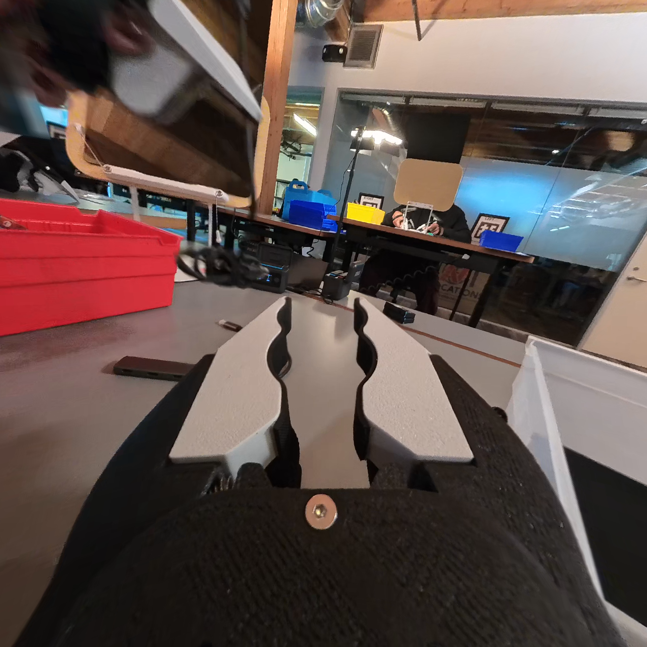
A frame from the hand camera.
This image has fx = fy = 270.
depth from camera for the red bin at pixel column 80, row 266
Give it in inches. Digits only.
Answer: 11.1
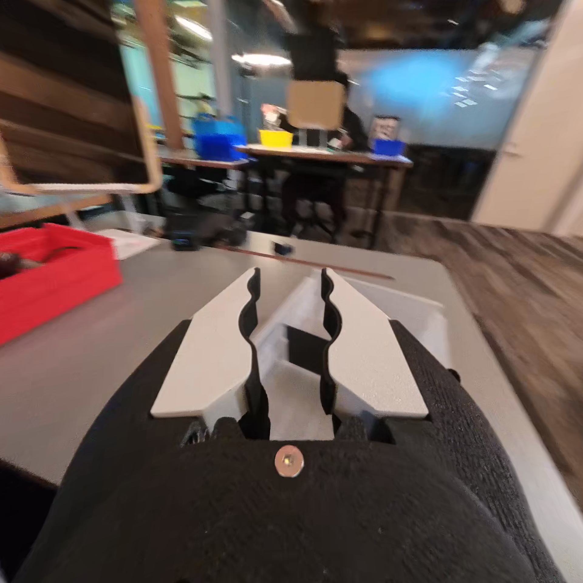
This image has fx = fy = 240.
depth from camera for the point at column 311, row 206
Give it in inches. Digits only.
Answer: 101.4
